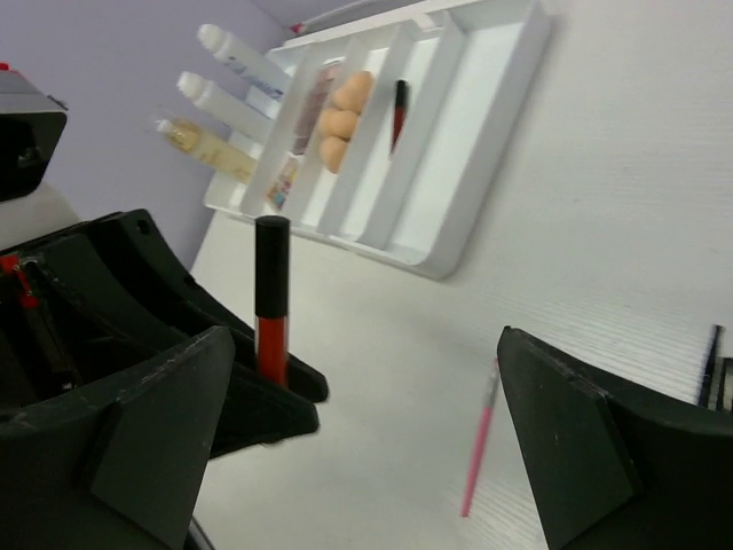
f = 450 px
From where this photo was taken, how far away is the pink pencil @ (477,457)? A rough figure will do.
332 mm or so.

The red lip-gloss tube @ (270,228) is on the left or the right of the end effector?
Looks like left.

From this vantage point, how far off is the red lip-gloss tube @ (270,228)? A rough figure will do.
The red lip-gloss tube @ (270,228) sits about 163 mm away.

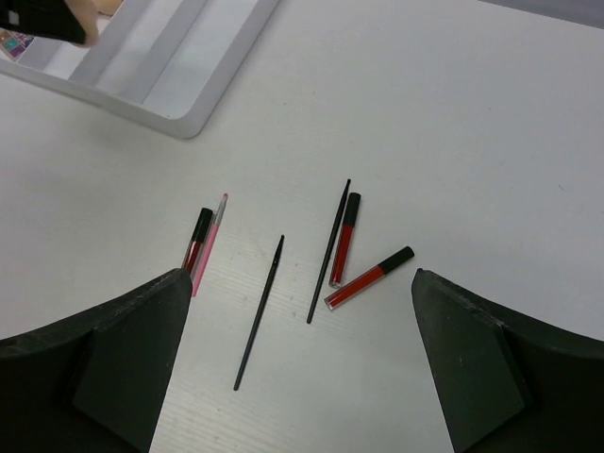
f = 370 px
From where this photo was taken, how far away is the black pencil @ (279,247)? A rough figure will do.
393 mm or so.

The black pencil @ (279,247) is on the left or the right of the end effector?
Looks like left.

From this vantage point, how far off is the pink pencil @ (202,259)? A rough figure will do.
The pink pencil @ (202,259) sits about 395 mm away.

